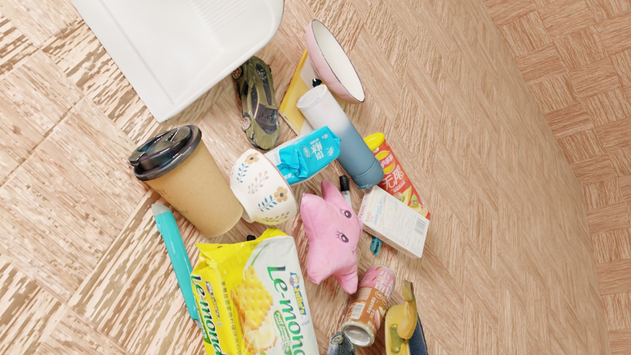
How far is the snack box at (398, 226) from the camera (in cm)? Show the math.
Edges: (361, 202), (425, 242)
True size parallel to the image plane ≈ 14.8 cm
Size in pixels = √((425 − 361)² + (242 − 202)²) = 75 px
Focal length ≈ 510 px
Depth = focal length × true size / size in pixels = 510 × 14.8 / 75 = 100.6 cm
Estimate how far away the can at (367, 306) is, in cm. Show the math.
Edges: (386, 266), (353, 345)
True size parallel to the image plane ≈ 14.4 cm
Size in pixels = √((386 − 353)² + (345 − 266)²) = 86 px
Depth = focal length × true size / size in pixels = 510 × 14.4 / 86 = 85.4 cm
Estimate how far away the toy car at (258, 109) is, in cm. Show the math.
Edges: (250, 57), (268, 150)
True size parallel to the image plane ≈ 15.2 cm
Size in pixels = √((268 − 250)² + (150 − 57)²) = 95 px
Depth = focal length × true size / size in pixels = 510 × 15.2 / 95 = 81.6 cm
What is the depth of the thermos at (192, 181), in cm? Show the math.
Edges: (159, 133), (216, 237)
True size parallel to the image plane ≈ 14.5 cm
Size in pixels = √((216 − 159)² + (237 − 133)²) = 119 px
Depth = focal length × true size / size in pixels = 510 × 14.5 / 119 = 62.1 cm
